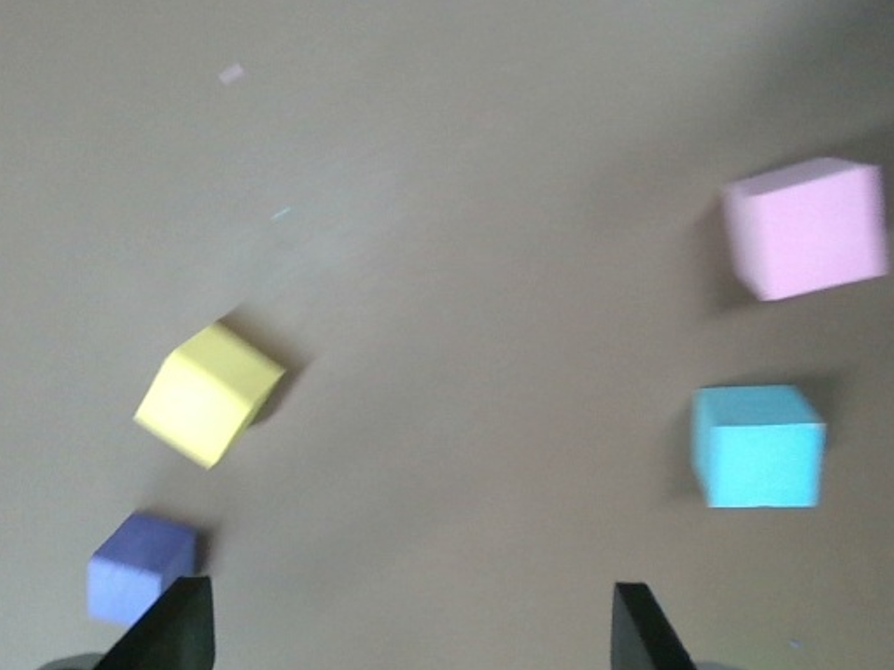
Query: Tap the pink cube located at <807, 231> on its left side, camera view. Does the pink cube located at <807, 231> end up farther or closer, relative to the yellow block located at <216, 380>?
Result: farther
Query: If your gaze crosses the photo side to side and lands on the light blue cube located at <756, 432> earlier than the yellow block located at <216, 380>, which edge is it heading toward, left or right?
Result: left
